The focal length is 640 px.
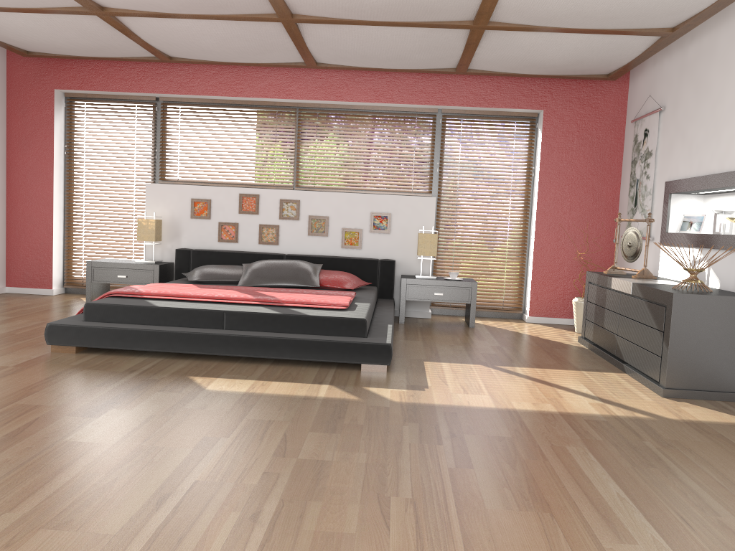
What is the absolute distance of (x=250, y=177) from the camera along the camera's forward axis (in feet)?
21.6

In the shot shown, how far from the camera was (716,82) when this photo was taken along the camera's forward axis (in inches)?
174

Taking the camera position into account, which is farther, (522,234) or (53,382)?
(522,234)

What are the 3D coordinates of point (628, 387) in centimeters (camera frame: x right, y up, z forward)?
(159, -68, 387)

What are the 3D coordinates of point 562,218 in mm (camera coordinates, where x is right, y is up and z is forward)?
(1928, 564, 6296)

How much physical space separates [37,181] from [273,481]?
18.1 ft

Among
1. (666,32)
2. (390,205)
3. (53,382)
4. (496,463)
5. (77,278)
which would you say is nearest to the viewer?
(496,463)

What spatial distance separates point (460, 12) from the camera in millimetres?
4315

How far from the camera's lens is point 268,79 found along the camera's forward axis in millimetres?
6328

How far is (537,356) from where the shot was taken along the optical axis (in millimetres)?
4700

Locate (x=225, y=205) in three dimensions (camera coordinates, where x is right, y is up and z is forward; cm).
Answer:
(-141, 70, 635)

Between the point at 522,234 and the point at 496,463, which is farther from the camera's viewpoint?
the point at 522,234

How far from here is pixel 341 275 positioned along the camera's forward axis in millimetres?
5683

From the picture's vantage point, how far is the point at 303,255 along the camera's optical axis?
617 cm

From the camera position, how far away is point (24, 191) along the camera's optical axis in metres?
6.54

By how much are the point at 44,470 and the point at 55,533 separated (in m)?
0.50

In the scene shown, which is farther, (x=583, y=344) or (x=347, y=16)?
(x=583, y=344)

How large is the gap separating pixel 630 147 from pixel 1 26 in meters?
5.57

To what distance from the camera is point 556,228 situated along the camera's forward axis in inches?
248

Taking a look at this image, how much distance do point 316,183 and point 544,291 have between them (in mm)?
2561

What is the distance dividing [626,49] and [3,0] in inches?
181

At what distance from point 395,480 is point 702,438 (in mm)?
1604

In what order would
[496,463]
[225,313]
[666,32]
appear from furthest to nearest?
[666,32], [225,313], [496,463]
